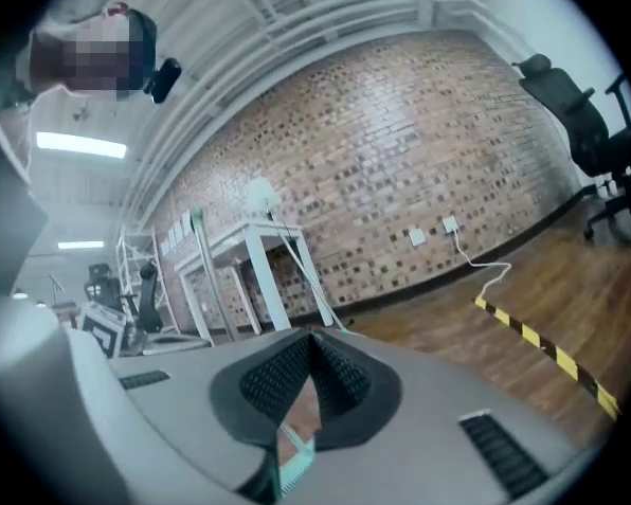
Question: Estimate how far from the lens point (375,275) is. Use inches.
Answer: ~40.5 in.

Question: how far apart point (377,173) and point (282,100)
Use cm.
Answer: ~117.1 cm.

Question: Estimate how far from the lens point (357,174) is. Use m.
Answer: ~1.011 m.

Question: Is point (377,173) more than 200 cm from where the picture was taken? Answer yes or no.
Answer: No.

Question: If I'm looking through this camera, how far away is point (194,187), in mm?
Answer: ~1573 mm.

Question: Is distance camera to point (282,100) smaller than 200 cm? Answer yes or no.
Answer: Yes.

